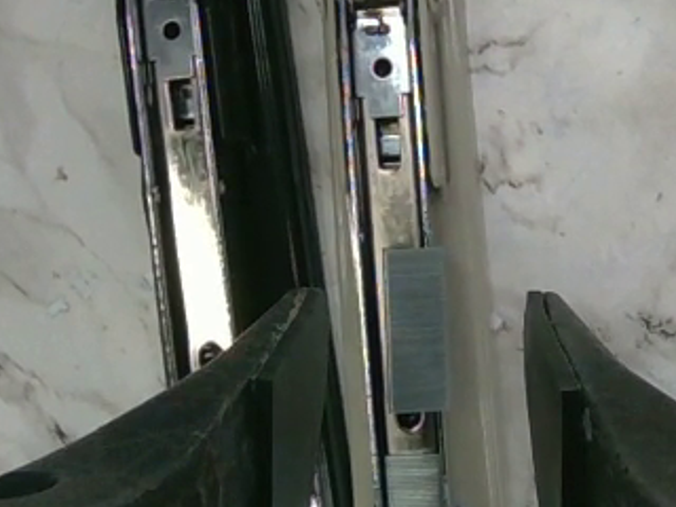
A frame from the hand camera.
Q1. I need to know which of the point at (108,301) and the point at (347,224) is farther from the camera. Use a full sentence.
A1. From the camera's viewpoint, the farther of the point at (108,301) and the point at (347,224) is the point at (108,301).

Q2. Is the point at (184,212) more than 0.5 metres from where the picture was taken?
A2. Nope.

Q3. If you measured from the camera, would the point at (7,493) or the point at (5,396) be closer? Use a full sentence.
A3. Of the point at (7,493) and the point at (5,396), the camera is closer to the point at (7,493).

